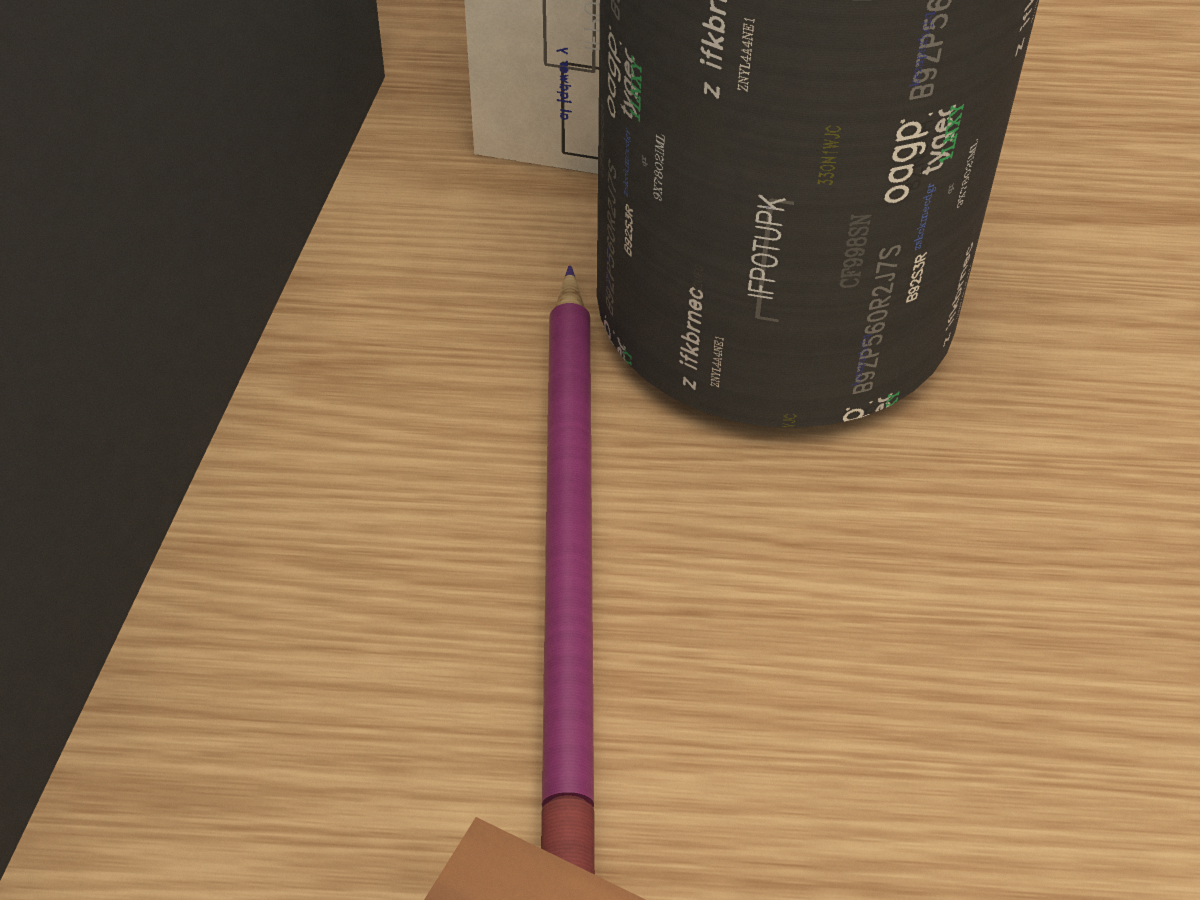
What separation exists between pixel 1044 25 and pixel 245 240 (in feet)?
0.651

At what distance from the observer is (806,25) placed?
0.221 meters

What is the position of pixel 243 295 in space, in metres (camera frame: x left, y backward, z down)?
(0.066, -0.294, -0.028)

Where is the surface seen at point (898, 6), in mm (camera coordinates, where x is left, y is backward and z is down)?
(-41, -219, -61)

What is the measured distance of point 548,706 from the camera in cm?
24.7

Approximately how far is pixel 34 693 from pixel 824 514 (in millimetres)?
133

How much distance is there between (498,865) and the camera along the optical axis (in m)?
0.190

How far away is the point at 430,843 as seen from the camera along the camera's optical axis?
0.239 meters

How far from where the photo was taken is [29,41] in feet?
0.670

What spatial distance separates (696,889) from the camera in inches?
9.22

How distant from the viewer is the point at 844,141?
23.6 cm

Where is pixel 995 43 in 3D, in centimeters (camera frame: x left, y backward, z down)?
(-5.8, -23.3, -5.9)

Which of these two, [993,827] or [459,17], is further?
[459,17]

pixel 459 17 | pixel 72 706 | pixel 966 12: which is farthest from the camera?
pixel 459 17

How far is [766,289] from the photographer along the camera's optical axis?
0.260 meters

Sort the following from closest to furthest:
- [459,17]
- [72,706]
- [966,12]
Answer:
[966,12]
[72,706]
[459,17]

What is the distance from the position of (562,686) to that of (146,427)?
0.263 ft

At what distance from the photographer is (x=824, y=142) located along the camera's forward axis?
0.236 metres

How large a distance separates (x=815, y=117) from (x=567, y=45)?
0.313 feet

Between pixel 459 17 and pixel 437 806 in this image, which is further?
pixel 459 17

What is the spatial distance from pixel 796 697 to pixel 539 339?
0.090 metres

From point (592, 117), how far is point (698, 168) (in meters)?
0.084
